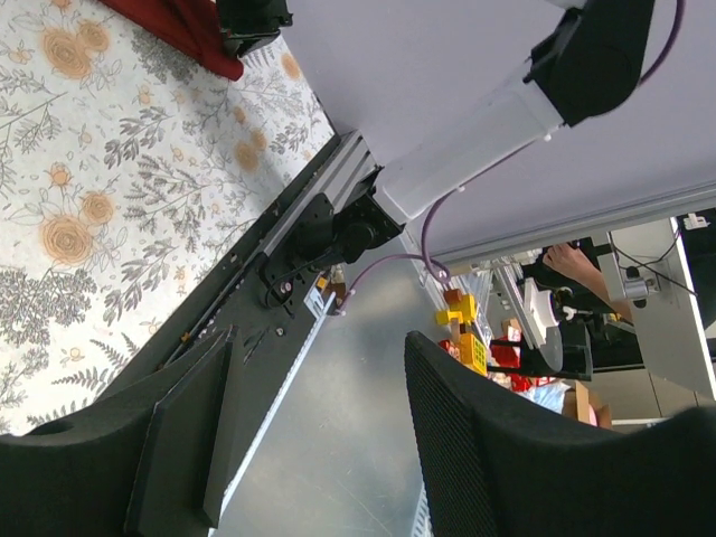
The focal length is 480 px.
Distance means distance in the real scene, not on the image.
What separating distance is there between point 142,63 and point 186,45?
6.2 cm

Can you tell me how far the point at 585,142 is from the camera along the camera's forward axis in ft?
2.479

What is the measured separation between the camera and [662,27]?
62.7 cm

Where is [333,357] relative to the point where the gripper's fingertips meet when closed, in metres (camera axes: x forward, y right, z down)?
(0.492, -0.021, 0.098)

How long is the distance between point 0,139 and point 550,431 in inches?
16.72

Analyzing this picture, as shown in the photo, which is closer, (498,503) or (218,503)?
(498,503)

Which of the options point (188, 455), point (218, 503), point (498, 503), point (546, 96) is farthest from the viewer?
point (546, 96)

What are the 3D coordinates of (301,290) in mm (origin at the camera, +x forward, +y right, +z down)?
(605, -72, 28)

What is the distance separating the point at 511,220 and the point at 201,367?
0.838 m

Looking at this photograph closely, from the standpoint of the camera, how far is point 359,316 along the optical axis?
720mm

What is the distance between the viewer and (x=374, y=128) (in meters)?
0.853

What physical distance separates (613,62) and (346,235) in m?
0.298

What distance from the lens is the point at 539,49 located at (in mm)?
439

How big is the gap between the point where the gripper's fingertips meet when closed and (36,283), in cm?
30.2

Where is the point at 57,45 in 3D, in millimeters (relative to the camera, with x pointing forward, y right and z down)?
(403, -263, -196)

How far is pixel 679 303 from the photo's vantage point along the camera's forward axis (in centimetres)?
91.9

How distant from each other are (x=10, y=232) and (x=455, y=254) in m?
0.751

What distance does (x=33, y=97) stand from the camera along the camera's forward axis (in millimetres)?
374

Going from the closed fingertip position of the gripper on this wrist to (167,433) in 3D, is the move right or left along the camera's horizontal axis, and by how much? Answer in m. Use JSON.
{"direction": "left", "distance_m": 0.021}

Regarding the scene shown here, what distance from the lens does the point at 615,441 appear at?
43mm

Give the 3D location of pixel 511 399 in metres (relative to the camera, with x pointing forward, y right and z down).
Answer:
(0.091, 0.028, 0.024)

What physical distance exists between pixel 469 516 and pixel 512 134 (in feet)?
1.351

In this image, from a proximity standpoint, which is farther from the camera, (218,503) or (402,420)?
(402,420)

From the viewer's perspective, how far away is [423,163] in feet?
1.617

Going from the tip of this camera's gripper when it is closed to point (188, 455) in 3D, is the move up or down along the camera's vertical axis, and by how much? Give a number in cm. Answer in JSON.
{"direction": "down", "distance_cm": 1.7}

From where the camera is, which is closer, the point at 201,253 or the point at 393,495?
the point at 201,253

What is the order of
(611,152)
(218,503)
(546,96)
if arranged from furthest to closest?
1. (611,152)
2. (546,96)
3. (218,503)
